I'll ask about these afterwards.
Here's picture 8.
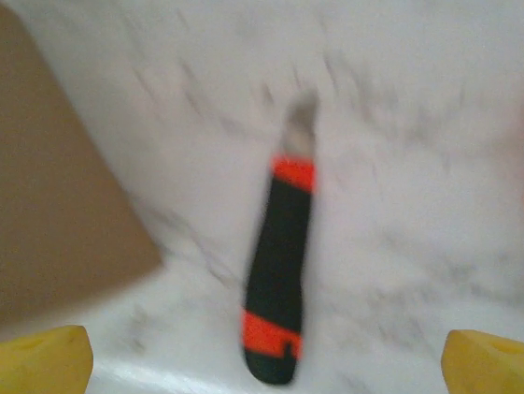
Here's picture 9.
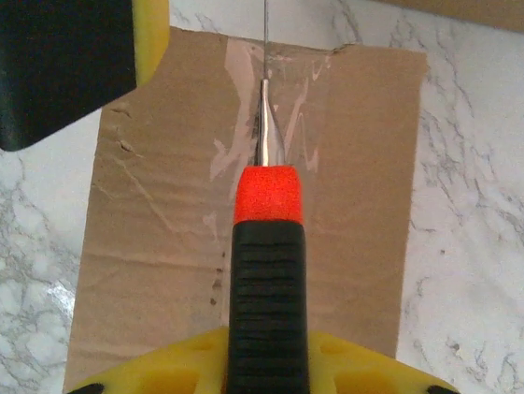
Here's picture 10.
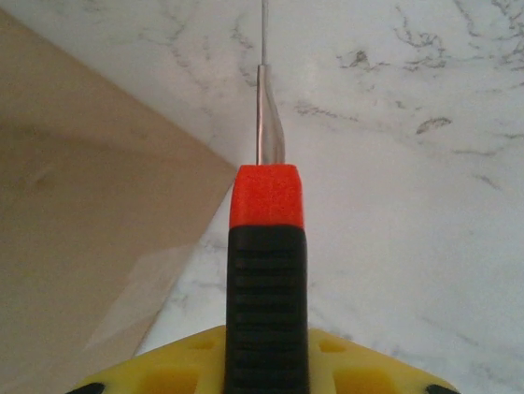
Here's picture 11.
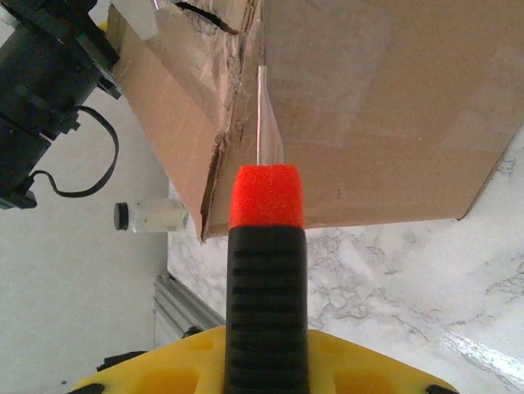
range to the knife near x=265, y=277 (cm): 6.5
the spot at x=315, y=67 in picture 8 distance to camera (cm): 25.5
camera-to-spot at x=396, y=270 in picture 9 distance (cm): 15.5
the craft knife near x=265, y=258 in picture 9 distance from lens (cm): 6.9
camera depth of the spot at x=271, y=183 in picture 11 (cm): 6.8
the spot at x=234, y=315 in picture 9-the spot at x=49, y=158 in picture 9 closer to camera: spot at x=234, y=315 in picture 9
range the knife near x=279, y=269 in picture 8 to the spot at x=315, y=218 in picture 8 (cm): 4.4
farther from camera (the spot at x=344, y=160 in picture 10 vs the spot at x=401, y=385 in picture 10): spot at x=344, y=160 in picture 10
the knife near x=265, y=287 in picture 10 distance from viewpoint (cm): 6.6
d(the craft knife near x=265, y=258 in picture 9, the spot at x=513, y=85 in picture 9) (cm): 36.8
